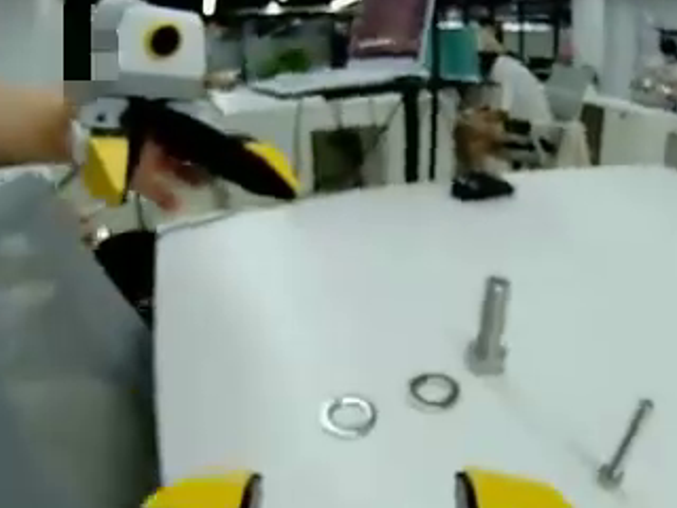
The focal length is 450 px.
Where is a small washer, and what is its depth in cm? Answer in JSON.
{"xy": [348, 415], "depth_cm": 27.3}
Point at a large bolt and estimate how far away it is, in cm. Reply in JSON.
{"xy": [487, 352], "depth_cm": 29.9}
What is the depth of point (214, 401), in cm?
29.0
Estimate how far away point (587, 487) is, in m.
0.20
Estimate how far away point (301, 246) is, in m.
0.53
